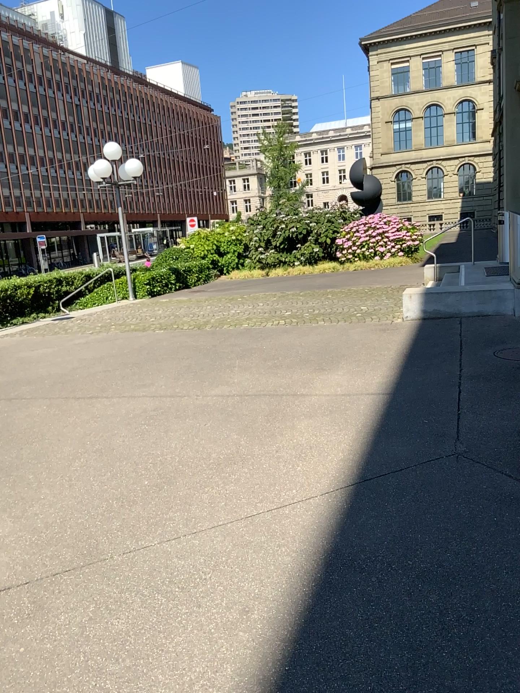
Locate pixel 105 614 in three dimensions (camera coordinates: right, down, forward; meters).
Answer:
(-0.65, 1.16, 2.43)

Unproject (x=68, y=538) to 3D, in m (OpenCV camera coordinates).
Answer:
(-1.01, 1.06, 3.05)

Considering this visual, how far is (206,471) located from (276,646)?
5.61 feet

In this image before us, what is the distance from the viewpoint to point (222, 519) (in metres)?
3.13

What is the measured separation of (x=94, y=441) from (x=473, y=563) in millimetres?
3033

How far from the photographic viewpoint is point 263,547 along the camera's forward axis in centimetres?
284

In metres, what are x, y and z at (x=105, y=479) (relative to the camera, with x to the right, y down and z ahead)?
(-1.00, 0.92, 3.78)

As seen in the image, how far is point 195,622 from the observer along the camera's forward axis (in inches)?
92.0

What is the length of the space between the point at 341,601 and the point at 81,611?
3.62 feet

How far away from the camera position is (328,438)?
4.18 meters

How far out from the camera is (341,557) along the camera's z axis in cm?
268

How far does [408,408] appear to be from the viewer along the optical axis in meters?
4.63

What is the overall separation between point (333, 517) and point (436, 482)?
0.69 meters

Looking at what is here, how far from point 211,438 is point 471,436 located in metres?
1.87

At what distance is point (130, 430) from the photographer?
477 centimetres

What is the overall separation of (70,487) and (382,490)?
196 centimetres

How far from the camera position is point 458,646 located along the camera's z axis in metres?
2.07

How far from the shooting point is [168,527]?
121 inches
